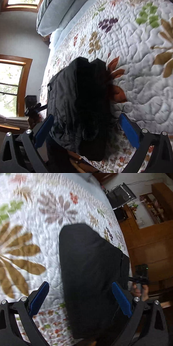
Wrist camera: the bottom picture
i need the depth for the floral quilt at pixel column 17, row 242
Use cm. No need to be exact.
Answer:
10
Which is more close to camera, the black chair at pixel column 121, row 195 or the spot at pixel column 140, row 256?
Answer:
black chair at pixel column 121, row 195
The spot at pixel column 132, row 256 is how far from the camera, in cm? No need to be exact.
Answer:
158
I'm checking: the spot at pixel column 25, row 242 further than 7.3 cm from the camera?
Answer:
Yes.
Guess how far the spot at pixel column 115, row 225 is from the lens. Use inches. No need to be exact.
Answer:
25
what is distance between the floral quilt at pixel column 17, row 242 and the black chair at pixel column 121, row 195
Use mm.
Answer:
1611
